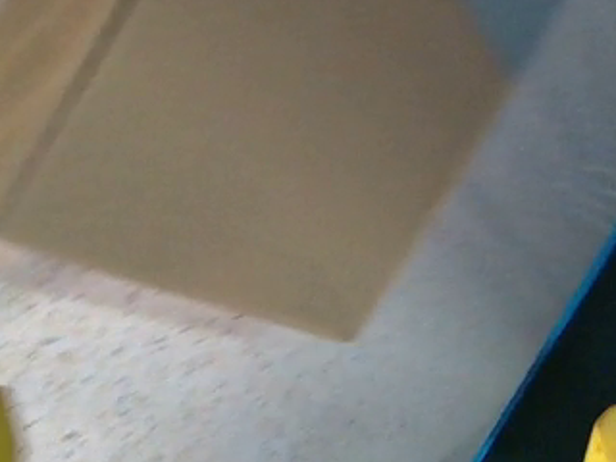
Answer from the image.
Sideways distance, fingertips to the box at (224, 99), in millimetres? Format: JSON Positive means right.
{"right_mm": -29}
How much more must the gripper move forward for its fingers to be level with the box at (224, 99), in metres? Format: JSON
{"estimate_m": 0.127}
